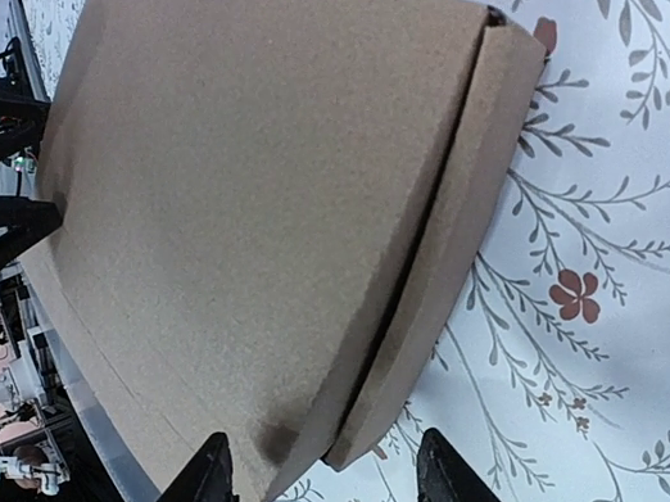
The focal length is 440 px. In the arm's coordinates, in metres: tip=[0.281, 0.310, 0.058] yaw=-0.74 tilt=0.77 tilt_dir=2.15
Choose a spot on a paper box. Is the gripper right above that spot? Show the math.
Paper box: at (253, 177)
Going straight down, the gripper lands at: (330, 446)
Offset right in the picture ≈ -0.023 m
Offset up in the picture ≈ 0.060 m
Picture right, in the arm's axes = (cos(yaw), sin(yaw)) = (cos(-0.74), sin(-0.74)) = (0.738, -0.674)
Picture up, in the arm's axes = (-sin(yaw), cos(yaw)) = (0.674, 0.738)
Move = offset right * picture right + offset up * picture up = -0.023 * (0.738, -0.674) + 0.060 * (0.674, 0.738) = (0.023, 0.060) m
New position = tip + move = (0.281, 0.310) + (0.023, 0.060) = (0.304, 0.370) m
Length of the move = sqrt(0.023^2 + 0.060^2) = 0.064 m
Lined up (within 0.02 m)? 0.064 >= 0.02, so no
